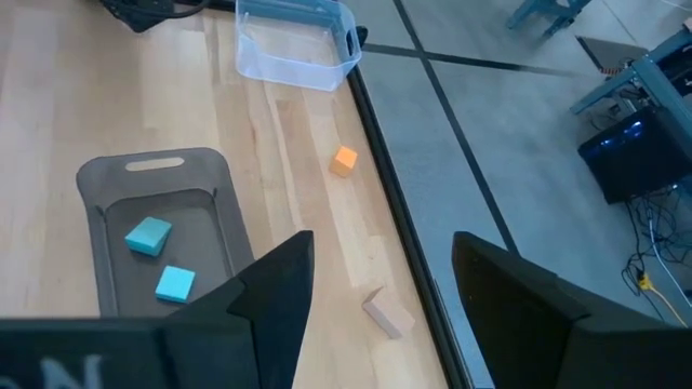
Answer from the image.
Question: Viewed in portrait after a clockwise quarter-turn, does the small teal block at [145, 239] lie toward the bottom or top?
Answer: Top.

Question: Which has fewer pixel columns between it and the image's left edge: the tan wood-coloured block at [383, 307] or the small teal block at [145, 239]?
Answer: The small teal block.

